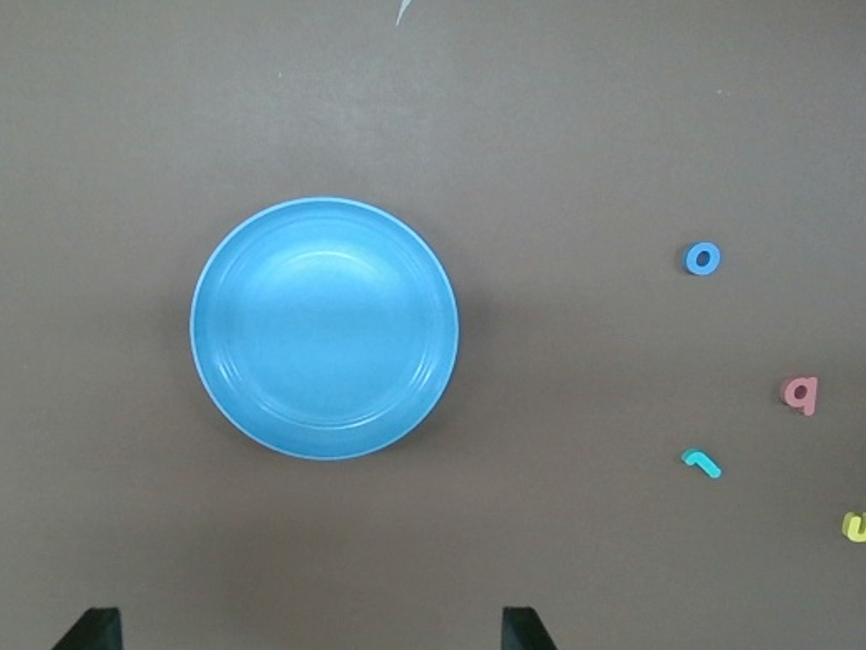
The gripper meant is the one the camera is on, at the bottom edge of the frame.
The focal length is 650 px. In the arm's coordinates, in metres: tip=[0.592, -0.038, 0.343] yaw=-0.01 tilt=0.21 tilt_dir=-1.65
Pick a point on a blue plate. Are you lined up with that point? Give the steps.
Blue plate: at (324, 329)
Going straight down, the gripper lands at: (346, 325)
Error right in the image ≈ -0.016 m
Error up in the image ≈ -0.002 m
Image right, in the arm's axes = (cos(yaw), sin(yaw)) = (cos(-0.01), sin(-0.01)) = (1.000, -0.010)
Image up, in the arm's axes = (-sin(yaw), cos(yaw)) = (0.010, 1.000)
Move = error right × image right + error up × image up = -0.016 × (1.000, -0.010) + (-0.002) × (0.010, 1.000) = (-0.016, -0.002) m
Goal = tip + move = (0.592, -0.038) + (-0.016, -0.002) = (0.576, -0.040) m
Distance to move = √((-0.016)² + (-0.002)²) = 0.016 m
Lined up (within 0.02 m)? 0.016 < 0.02, so yes
